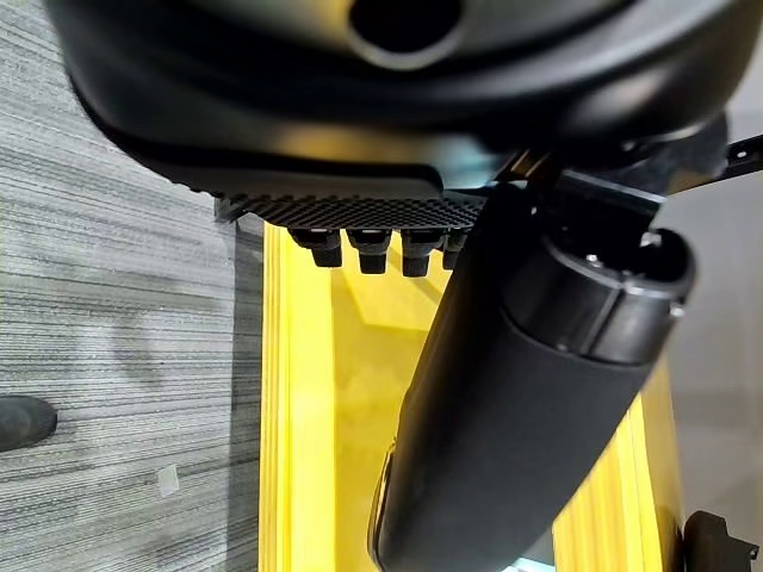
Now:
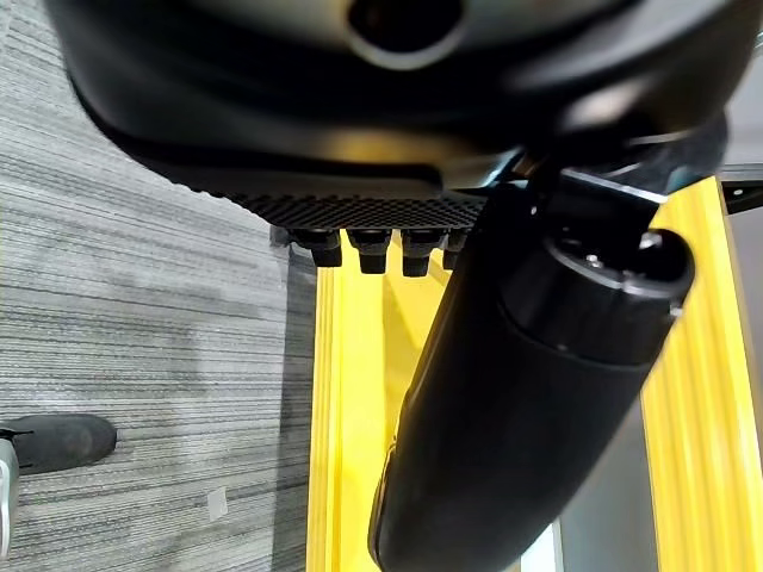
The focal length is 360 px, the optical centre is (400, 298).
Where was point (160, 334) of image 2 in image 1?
[98, 313]
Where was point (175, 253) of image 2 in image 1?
[111, 229]
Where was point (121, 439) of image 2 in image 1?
[62, 419]
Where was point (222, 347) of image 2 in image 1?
[167, 326]
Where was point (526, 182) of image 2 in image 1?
on the gripper
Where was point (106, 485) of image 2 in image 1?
[49, 466]
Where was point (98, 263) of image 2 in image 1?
[27, 239]
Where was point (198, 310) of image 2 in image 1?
[138, 288]
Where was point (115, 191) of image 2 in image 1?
[42, 162]
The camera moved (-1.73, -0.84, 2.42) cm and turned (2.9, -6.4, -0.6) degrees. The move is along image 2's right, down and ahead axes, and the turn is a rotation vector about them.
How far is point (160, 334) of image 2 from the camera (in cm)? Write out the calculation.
In image 1: (98, 313)
Lens distortion: small
Without the rotation = (98, 313) rotated by (-2.9, 6.4, 0.6) degrees = (160, 327)
Parallax in y = 327 - 334 = -7 px, too small to triangulate
Estimated depth ~ 54.2 cm
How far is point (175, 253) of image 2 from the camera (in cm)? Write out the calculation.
In image 1: (111, 229)
Lens distortion: small
Without the rotation = (111, 229) rotated by (-2.9, 6.4, 0.6) degrees = (174, 250)
Parallax in y = 250 - 253 = -3 px, too small to triangulate
Estimated depth ~ 58.0 cm
